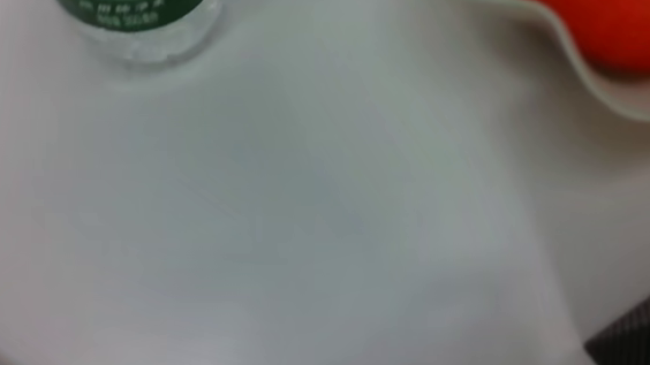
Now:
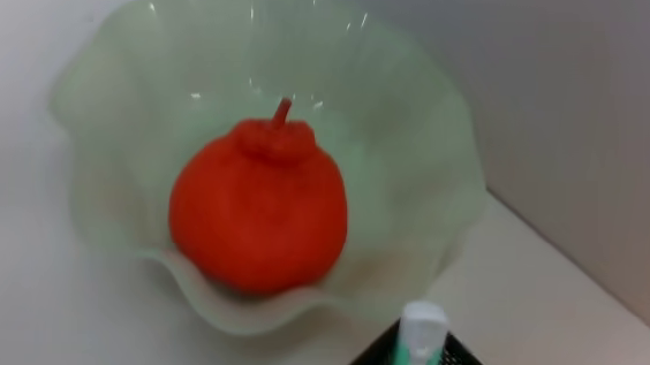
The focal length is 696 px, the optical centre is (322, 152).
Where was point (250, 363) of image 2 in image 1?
[609, 158]
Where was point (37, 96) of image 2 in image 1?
out of view
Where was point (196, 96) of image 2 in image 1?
out of view
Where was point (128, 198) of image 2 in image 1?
out of view
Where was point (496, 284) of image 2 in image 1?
out of view
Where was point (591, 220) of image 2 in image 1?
out of view
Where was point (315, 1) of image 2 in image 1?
out of view
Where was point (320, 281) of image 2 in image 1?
out of view
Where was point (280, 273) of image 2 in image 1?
out of view
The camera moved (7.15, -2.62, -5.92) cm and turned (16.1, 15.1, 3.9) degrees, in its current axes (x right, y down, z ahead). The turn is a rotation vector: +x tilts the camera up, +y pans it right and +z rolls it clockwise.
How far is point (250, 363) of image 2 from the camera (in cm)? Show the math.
Same point in image 1: (609, 158)
Lens distortion: small
Without the rotation = (609, 158) rotated by (-16.1, -15.1, -3.9) degrees = (423, 340)
Parallax in x = 423 − 250 = 173 px
Pixels from centre = 423 − 322 = 101 px
Depth = (focal length × move right − pixels from centre × move ahead) / parallax = (696 × 7.15 − 101 × (-5.92)) / 173 = (4976.4 − (-597.92)) / 173 = 5574.32 / 173 = 32.2 cm
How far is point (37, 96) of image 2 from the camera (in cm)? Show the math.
Same point in image 1: out of view, so can't triangulate
Estimated depth ≈ 39.4 cm
